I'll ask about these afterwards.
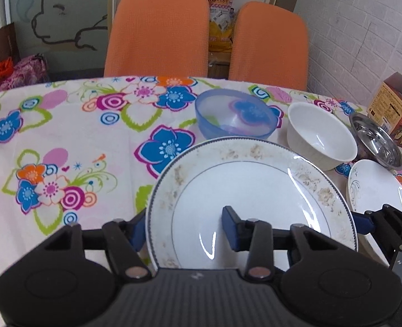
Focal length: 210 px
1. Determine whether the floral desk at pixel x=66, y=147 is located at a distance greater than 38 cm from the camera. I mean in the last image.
no
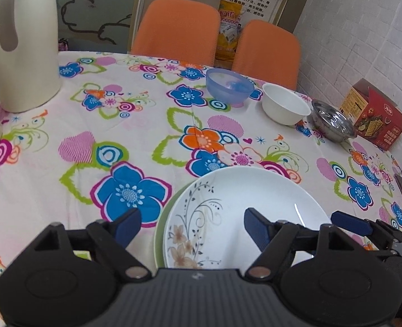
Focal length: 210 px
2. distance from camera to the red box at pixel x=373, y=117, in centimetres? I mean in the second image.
47.9 cm
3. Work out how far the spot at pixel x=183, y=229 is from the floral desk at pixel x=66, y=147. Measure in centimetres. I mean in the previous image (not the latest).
18.1 cm
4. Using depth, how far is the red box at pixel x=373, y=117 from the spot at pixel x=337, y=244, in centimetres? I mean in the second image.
65.1 cm
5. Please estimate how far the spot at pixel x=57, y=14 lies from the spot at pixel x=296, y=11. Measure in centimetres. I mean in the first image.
148.5 cm
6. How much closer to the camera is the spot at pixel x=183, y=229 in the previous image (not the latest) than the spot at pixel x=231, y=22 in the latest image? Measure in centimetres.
92.7 cm
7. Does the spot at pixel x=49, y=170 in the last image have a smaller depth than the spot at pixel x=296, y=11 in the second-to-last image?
yes
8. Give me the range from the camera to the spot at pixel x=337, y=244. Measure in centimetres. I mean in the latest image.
7.5 cm
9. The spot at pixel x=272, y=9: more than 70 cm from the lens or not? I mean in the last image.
yes
